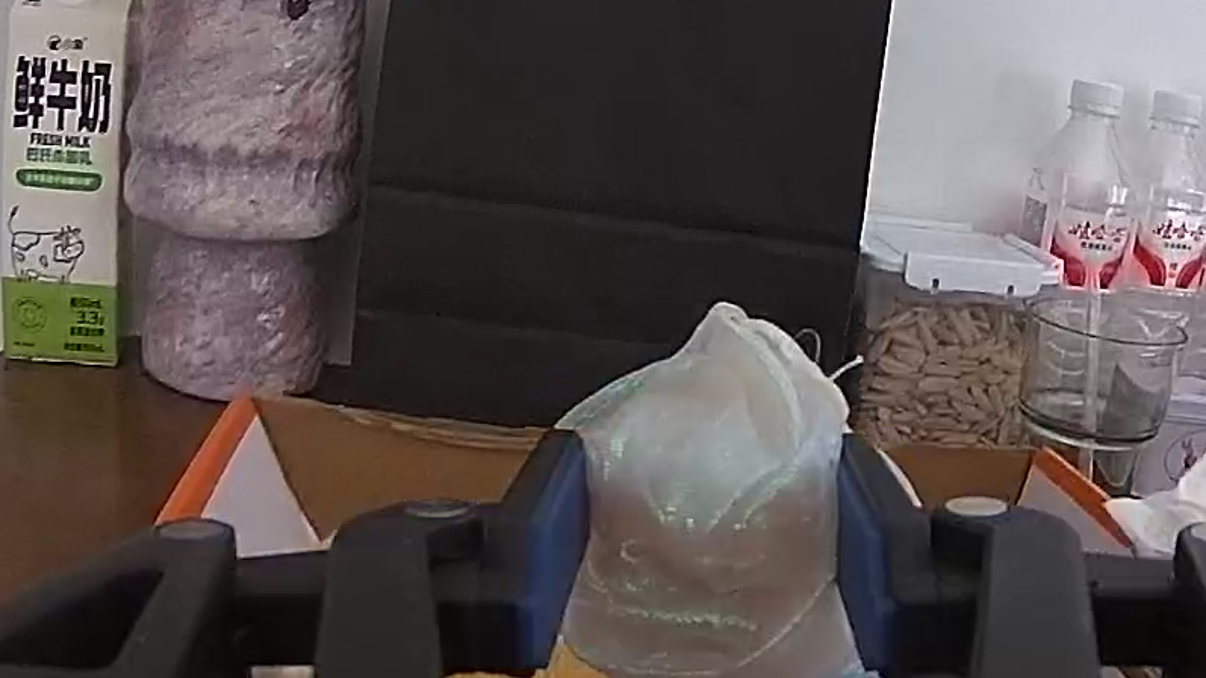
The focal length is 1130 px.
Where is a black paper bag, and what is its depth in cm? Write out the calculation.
Position in the image: (639, 32)
Edges: (377, 101), (869, 160)
Span in the image = √((869 - 377)² + (160 - 101)²) = 496 px
Physical span ≈ 24.9 cm
Distance from the camera = focal length × physical span / span in the image = 1130 × 24.9 / 496 = 56.7 cm
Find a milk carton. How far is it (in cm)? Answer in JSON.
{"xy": [67, 93], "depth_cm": 54.6}
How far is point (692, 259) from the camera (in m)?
0.570
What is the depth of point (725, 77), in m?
0.561
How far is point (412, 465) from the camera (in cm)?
41.3
